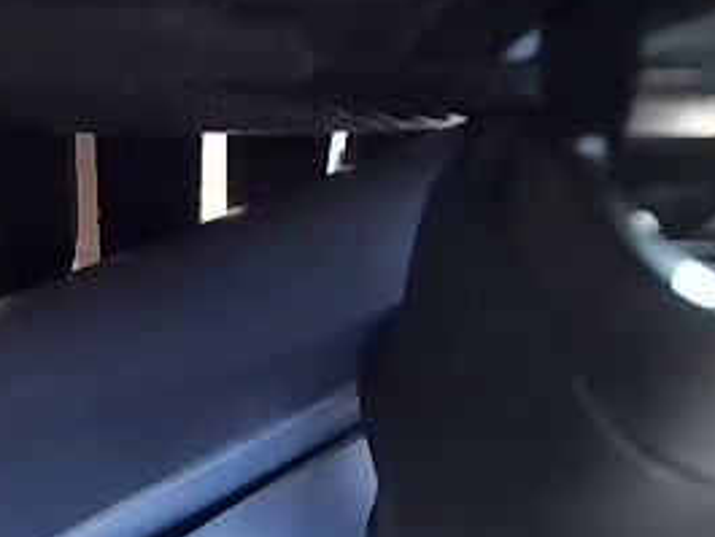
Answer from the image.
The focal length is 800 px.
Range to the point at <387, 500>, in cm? 7 cm
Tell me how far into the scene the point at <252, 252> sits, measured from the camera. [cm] 8 cm
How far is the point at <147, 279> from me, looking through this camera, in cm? 8 cm
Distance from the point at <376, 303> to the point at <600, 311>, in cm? 4 cm
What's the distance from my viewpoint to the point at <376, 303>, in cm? 8 cm
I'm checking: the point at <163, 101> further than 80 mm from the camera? Nope
